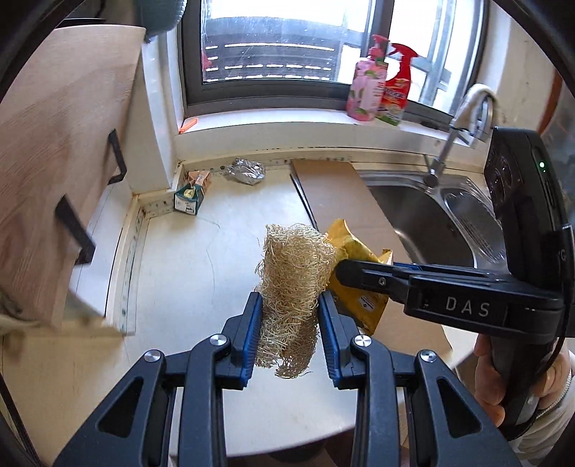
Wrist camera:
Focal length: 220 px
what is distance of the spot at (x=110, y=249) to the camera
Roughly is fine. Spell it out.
Twenty-seven centimetres.

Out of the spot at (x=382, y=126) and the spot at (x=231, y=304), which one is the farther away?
The spot at (x=382, y=126).

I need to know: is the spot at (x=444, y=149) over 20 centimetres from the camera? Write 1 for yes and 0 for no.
1

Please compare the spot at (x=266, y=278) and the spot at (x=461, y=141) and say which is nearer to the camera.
The spot at (x=266, y=278).

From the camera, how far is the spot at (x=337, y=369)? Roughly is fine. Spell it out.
Seven centimetres.

